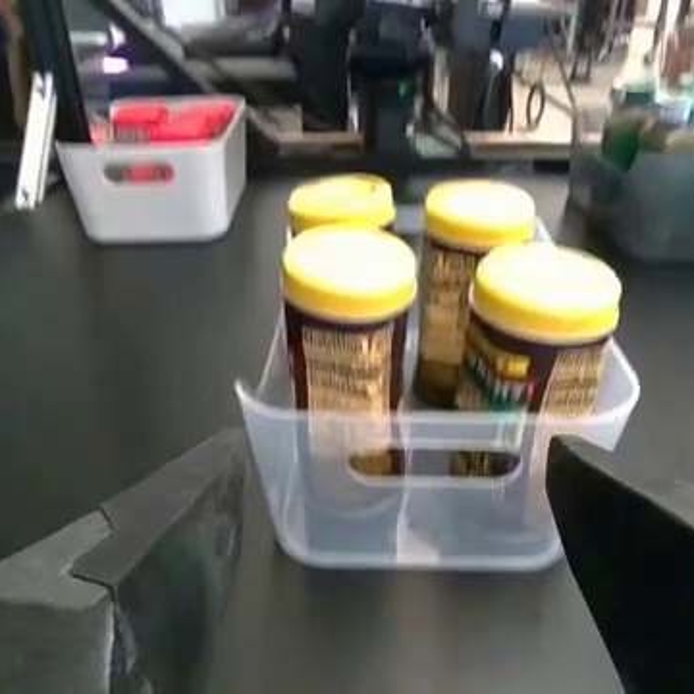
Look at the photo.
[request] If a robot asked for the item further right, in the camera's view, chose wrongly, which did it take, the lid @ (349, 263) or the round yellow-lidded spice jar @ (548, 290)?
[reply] The lid
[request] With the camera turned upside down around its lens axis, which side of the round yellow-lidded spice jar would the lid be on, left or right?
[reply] Right
